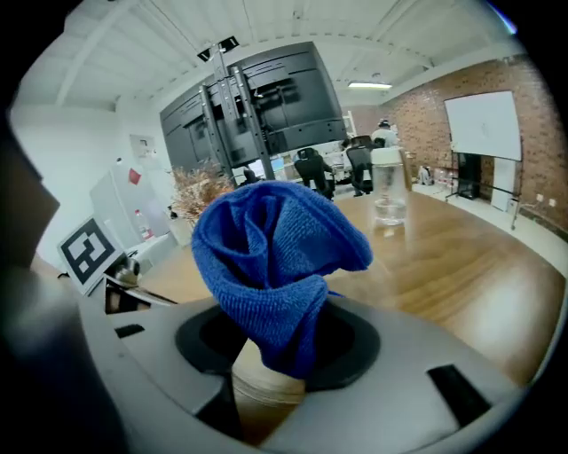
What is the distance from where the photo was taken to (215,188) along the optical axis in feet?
1.318

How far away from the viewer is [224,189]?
17.14 inches

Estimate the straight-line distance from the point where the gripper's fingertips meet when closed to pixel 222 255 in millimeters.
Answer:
57

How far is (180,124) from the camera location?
65.2 cm

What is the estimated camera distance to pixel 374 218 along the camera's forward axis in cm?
28.3

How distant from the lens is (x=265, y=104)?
0.570 meters

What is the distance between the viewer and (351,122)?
2.762 meters

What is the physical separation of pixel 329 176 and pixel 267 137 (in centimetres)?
179.4

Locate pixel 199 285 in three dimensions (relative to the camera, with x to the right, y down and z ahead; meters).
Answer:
(-0.174, 0.125, 0.243)

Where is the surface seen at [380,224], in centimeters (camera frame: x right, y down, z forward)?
(22.1, -0.3, 26.2)

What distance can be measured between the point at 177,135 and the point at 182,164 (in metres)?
0.220

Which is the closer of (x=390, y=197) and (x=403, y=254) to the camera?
(x=403, y=254)

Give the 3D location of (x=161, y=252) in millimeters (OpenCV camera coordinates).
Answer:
(-726, 159, 642)

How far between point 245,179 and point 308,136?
4.376ft

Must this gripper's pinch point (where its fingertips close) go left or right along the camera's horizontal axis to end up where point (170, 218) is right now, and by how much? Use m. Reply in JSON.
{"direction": "left", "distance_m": 0.432}

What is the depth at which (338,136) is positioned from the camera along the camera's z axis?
1.915ft

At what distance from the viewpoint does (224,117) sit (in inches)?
21.57

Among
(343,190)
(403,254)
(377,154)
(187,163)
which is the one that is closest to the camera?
(403,254)

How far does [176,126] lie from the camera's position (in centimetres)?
66.0

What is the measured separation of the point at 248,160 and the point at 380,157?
633mm

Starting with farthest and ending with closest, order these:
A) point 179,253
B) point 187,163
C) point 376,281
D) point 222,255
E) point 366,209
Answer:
point 187,163 → point 179,253 → point 366,209 → point 376,281 → point 222,255

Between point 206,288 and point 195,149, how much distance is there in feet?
2.927

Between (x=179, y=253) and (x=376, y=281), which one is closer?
(x=376, y=281)

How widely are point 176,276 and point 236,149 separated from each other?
26.08 inches

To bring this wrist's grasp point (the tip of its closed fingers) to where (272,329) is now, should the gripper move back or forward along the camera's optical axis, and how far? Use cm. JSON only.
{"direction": "back", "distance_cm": 4.8}

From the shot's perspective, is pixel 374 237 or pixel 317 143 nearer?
pixel 374 237

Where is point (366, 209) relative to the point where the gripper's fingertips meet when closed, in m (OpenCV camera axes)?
(0.248, -0.100, 0.240)
